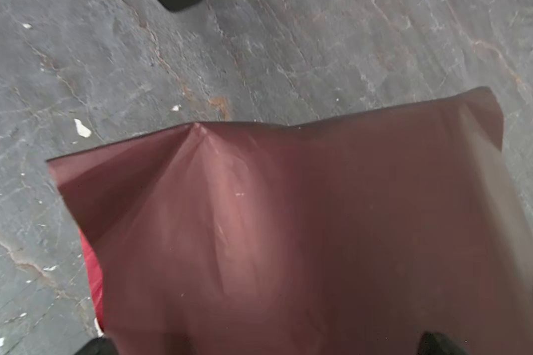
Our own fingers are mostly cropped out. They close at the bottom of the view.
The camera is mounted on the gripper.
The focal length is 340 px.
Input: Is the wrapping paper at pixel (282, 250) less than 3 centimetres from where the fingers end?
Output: no
